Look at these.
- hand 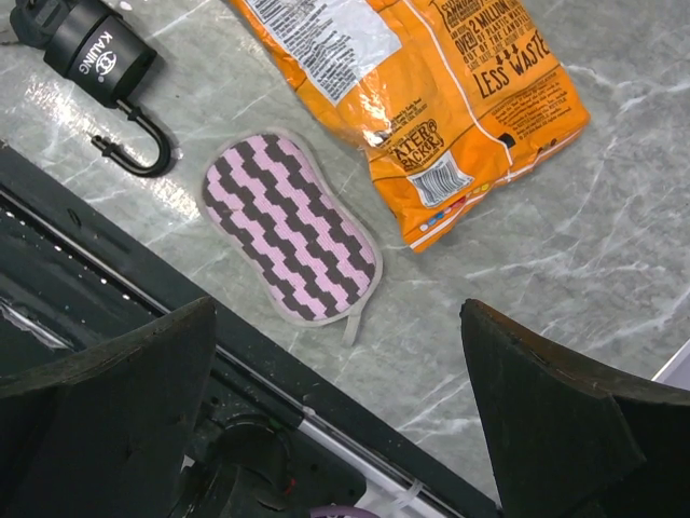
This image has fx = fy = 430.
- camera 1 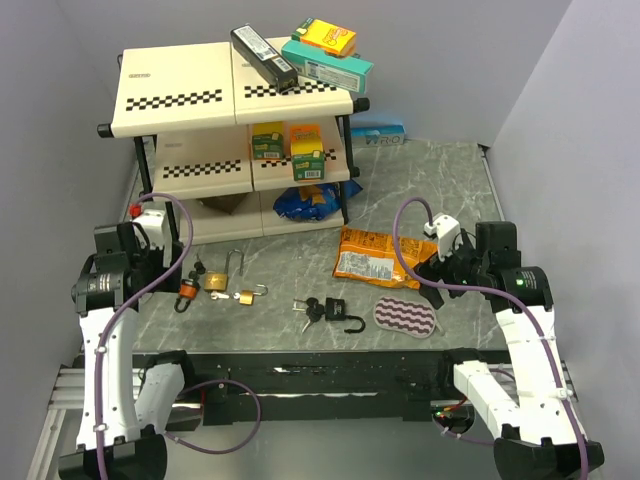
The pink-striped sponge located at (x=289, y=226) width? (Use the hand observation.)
82 mm
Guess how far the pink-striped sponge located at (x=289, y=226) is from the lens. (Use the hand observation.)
311 mm
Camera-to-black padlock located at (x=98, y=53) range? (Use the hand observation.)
277 mm
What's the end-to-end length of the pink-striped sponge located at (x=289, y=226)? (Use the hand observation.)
161 mm
